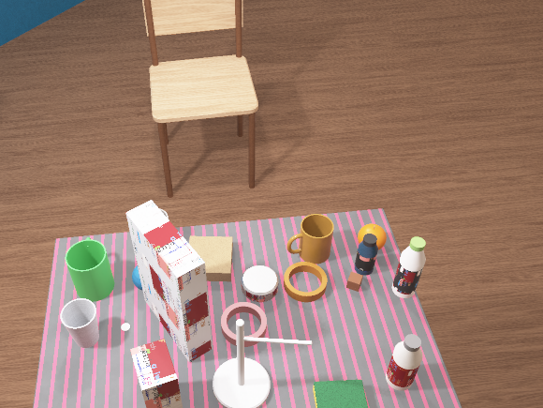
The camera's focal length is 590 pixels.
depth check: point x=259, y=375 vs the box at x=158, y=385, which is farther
Point x=259, y=375.
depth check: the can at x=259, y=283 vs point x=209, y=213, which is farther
Point x=209, y=213.
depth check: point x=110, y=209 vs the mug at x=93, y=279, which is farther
Point x=110, y=209.
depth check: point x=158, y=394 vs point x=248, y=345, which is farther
Point x=248, y=345.
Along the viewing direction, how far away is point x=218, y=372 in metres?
1.21 m.
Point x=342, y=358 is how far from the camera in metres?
1.26 m.
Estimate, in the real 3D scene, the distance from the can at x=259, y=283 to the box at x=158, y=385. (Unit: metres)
0.39 m.
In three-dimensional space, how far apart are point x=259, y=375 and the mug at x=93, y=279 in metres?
0.42 m.
